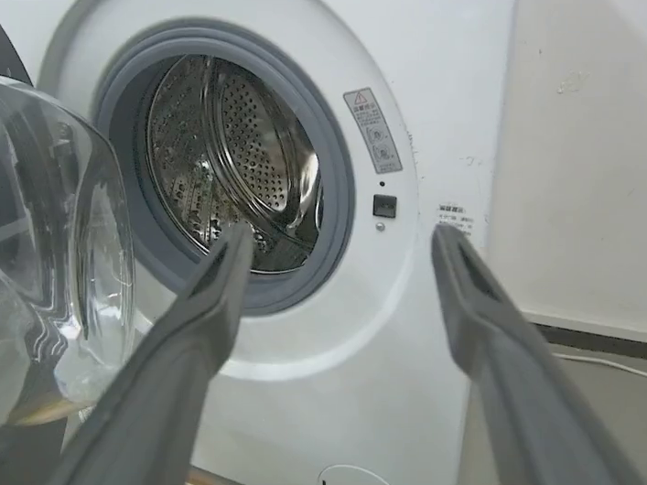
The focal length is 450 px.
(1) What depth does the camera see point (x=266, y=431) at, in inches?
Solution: roughly 23.8 in
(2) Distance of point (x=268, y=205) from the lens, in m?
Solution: roughly 0.919 m
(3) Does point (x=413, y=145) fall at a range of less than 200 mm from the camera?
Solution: no
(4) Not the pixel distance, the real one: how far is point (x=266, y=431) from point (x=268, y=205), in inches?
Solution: roughly 17.8 in
